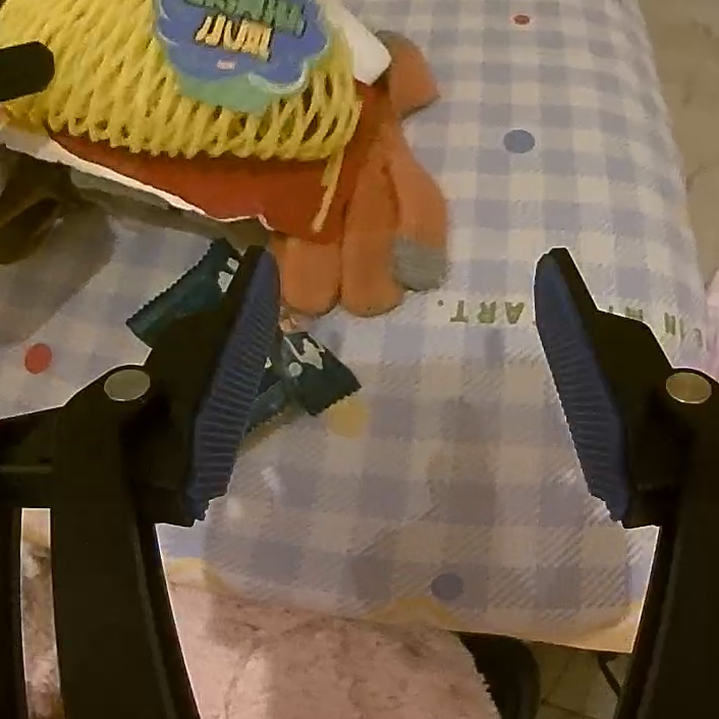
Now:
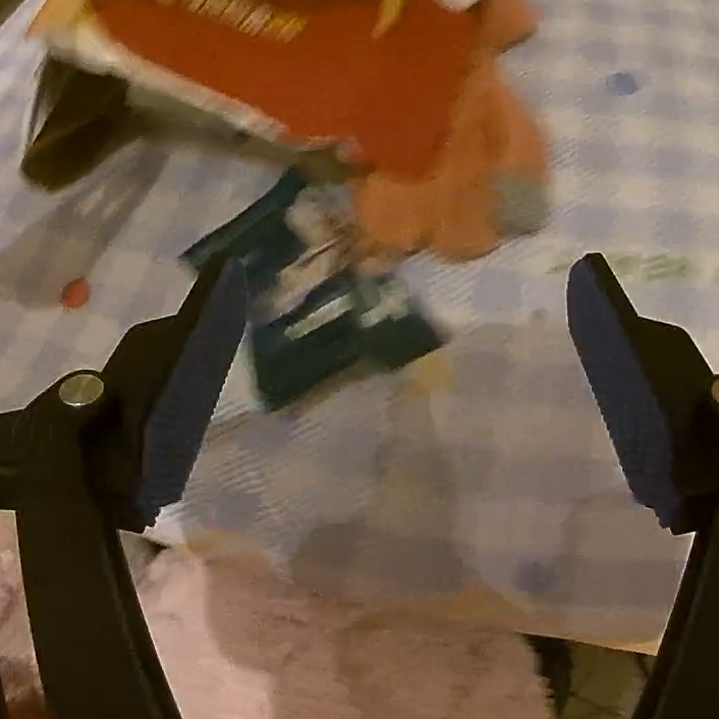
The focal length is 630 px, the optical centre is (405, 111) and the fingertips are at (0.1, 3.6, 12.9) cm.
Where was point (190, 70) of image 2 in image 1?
[126, 161]
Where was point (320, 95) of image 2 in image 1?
[239, 176]
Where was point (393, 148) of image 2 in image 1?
[306, 218]
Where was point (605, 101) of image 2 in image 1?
[499, 161]
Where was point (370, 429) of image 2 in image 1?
[299, 465]
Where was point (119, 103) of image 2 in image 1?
[63, 183]
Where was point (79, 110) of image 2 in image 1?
[28, 190]
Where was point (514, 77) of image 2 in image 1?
[416, 143]
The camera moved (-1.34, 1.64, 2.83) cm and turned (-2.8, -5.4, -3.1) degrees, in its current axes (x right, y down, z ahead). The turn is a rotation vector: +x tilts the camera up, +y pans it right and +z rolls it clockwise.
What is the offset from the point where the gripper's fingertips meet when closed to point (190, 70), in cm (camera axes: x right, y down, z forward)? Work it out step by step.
In image 1: (126, 161)
Lens distortion: too large to triangulate
Depth by eye ≈ 20.0 cm
Right of the camera ≈ -7.1 cm
Down from the camera ≈ -1.3 cm
Offset = (right, down, depth) − fingertips = (-7.1, -1.3, 20.0) − (0.1, 3.6, 12.9) = (-7.2, -4.9, 7.1) cm
Would closing now pinch that exact spot? no
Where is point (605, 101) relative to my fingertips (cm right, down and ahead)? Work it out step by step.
In image 1: (499, 161)
Lens distortion: too large to triangulate
Depth by eye ≈ 25.1 cm
Right of the camera ≈ 8.3 cm
Down from the camera ≈ -0.4 cm
Offset = (right, down, depth) − fingertips = (8.3, -0.4, 25.1) − (0.1, 3.6, 12.9) = (8.2, -4.0, 12.2) cm
Would closing now pinch that exact spot? no
